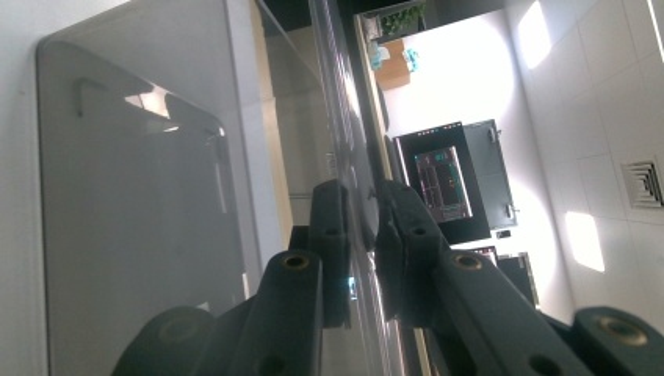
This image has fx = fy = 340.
For the spot at pixel <522, 154> and the spot at pixel <226, 354>, how much farther from the camera is the first?
[A] 3.88 m [B] 7.34 m
Answer:
A
Which sits further from the lens, the spot at pixel <514, 96> or the spot at pixel <653, 267>?
[A] the spot at pixel <653, 267> [B] the spot at pixel <514, 96>
Answer:
B
how far away is the spot at pixel <514, 96> from the spot at pixel <422, 293>
[A] 7.67 m [B] 4.58 m
Answer:
B
